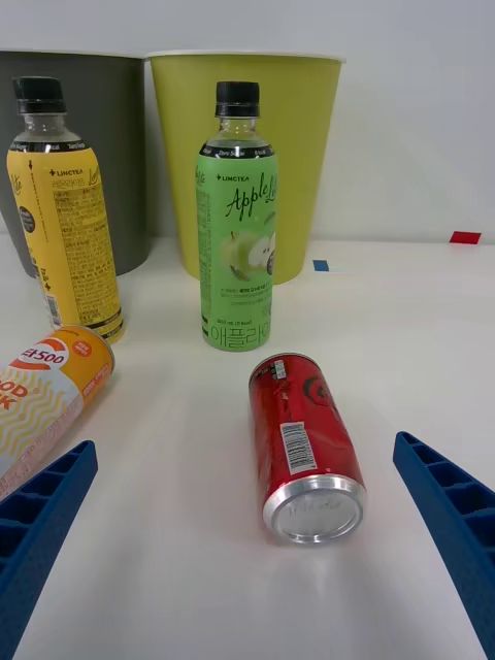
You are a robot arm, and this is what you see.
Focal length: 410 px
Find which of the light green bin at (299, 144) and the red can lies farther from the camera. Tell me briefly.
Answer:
The light green bin sits farther back.
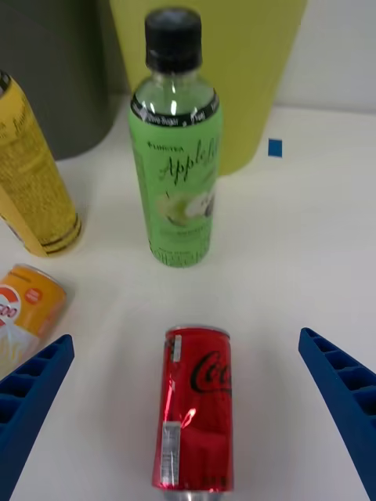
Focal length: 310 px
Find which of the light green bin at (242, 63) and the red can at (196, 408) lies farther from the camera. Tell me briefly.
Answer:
The light green bin sits farther back.
